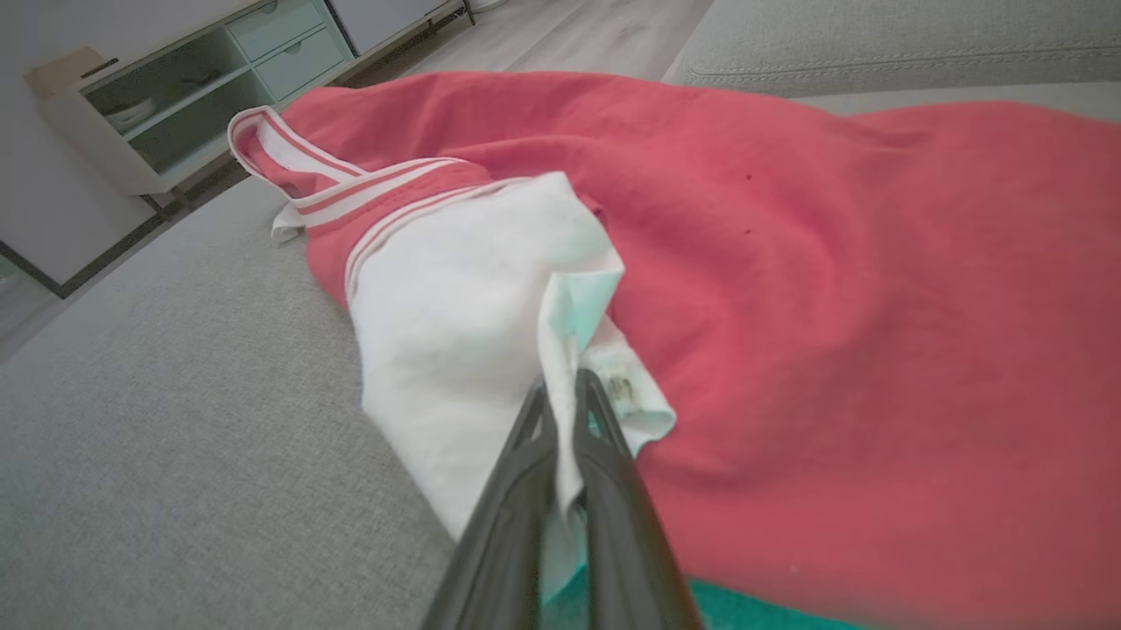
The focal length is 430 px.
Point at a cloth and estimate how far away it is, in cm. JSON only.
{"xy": [484, 263], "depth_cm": 10.7}
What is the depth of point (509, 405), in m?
0.094
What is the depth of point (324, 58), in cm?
179.7
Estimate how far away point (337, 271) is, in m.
0.176
